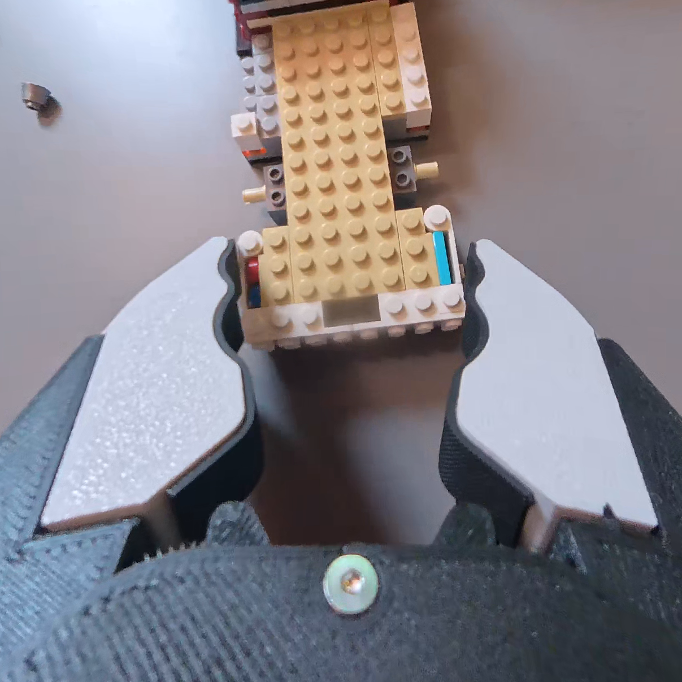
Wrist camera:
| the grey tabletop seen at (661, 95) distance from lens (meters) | 0.14 |
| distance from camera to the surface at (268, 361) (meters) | 0.15 |
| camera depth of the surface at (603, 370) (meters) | 0.08 |
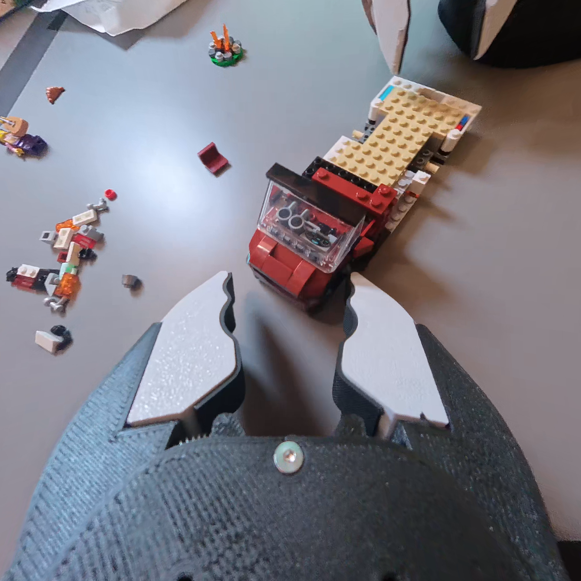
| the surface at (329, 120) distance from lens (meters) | 0.20 |
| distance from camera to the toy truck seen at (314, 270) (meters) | 0.12 |
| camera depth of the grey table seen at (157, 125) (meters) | 0.22 |
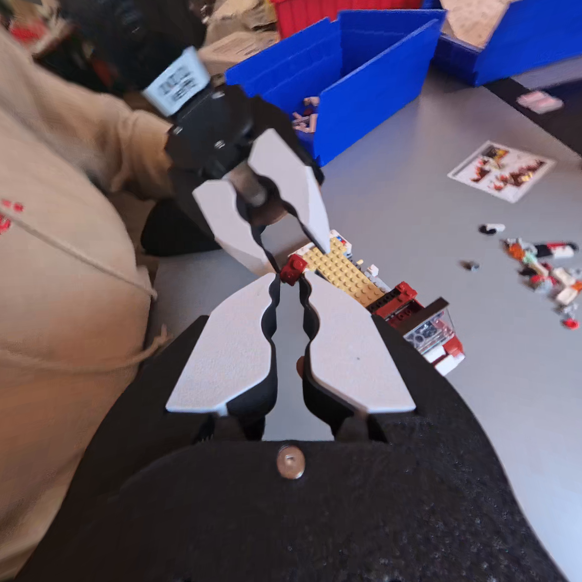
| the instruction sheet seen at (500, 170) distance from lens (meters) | 0.32 |
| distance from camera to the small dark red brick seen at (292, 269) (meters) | 0.14 |
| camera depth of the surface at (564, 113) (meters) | 0.35 |
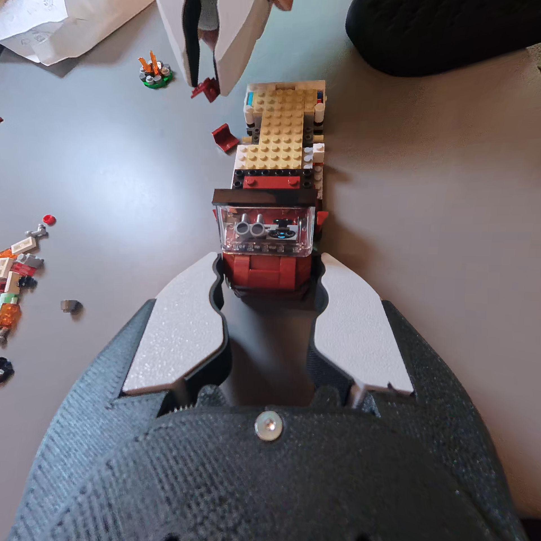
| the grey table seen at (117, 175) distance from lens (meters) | 0.20 |
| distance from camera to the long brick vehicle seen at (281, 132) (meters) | 0.17 |
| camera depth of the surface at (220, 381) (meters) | 0.08 |
